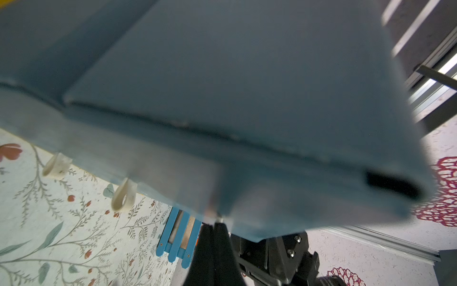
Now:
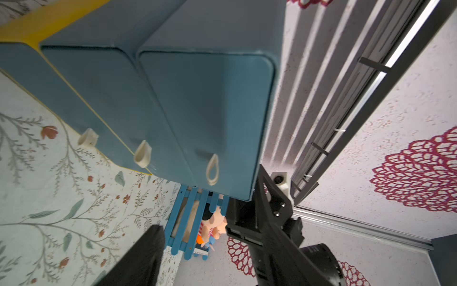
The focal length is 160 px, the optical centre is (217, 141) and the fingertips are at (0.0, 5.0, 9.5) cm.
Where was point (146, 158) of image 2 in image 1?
[129, 199]
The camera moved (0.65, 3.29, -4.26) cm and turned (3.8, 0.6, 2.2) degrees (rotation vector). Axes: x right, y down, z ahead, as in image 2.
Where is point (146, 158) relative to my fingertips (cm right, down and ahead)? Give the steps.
Same point in image 1: (129, 199)
Lens distortion: small
With the camera's turn undone = (129, 199) rotated by (-3.8, -0.6, -2.2) degrees = (127, 215)
Disparity in y = 215 − 158 = 57 px
Pixels from centre = 215 − 141 = 74 px
Depth = (focal length × move down − pixels from centre × move ahead) ÷ disparity = (160 × 3.29 − 74 × (-4.26)) ÷ 57 = (526.4 − (-315.24)) ÷ 57 = 841.64 ÷ 57 = 14.8 cm
Right of the camera ≈ -6.6 cm
Down from the camera ≈ 1.4 cm
Offset = (right, down, depth) − fingertips = (-6.6, 1.4, 14.8) − (0.0, 5.0, 9.5) = (-6.6, -3.6, 5.3) cm
If I closed now, would that point be between the fingertips? no
